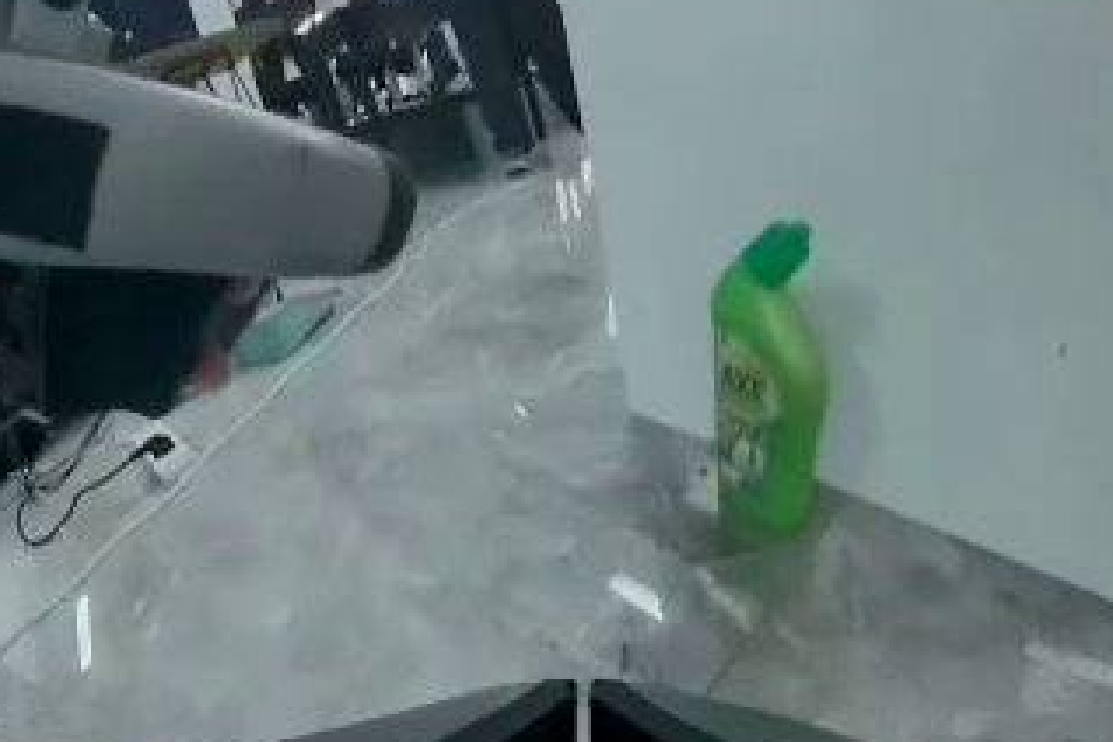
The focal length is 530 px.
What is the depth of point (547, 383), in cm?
56.2
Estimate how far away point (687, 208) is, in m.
0.335
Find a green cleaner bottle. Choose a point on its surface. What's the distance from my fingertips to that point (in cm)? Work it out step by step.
Where the fingertips would meet: at (557, 695), depth: about 10.7 cm
Green cleaner bottle: at (771, 376), depth: about 28.7 cm
Forward = object depth - fingertip depth = 28.7 - 10.7 = 18.0 cm
Right of the fingertips: about 10.9 cm
Down from the fingertips: about -9.3 cm
Total distance = sqrt(forward^2 + right^2 + down^2) = sqrt(18.0^2 + 10.9^2 + (-9.3)^2) = 23.0 cm
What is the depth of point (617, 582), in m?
0.352
